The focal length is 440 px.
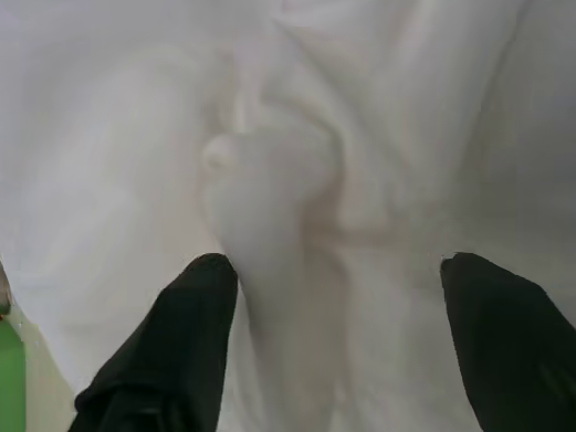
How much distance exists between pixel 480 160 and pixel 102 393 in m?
0.09

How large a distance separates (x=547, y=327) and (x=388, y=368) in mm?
51

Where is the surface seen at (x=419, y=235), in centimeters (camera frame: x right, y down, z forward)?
(3.2, 0.5, 10.4)

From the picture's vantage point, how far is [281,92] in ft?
0.37

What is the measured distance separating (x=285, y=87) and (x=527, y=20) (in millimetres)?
55

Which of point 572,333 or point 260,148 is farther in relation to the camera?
point 260,148

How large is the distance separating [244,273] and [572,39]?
0.268 feet

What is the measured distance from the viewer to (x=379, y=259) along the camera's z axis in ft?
0.36

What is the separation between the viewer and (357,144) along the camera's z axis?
0.344 ft

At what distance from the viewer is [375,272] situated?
0.11 m

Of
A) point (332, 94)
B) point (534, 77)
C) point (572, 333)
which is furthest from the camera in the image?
point (332, 94)

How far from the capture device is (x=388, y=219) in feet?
0.35

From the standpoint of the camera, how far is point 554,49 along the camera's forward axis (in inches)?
3.27

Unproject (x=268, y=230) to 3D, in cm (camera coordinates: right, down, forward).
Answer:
(-0.5, 0.3, 10.3)

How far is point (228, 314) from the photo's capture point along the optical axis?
0.09 metres

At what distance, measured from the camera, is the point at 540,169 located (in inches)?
3.46

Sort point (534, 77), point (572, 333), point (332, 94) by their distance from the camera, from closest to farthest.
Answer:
point (572, 333) < point (534, 77) < point (332, 94)

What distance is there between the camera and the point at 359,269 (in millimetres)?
109

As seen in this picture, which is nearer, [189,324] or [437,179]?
[189,324]

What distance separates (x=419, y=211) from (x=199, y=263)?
0.05 m

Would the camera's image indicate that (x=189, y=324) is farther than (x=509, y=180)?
No

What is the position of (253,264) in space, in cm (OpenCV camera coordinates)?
(-0.8, 1.1, 10.2)

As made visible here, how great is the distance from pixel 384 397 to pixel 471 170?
61mm
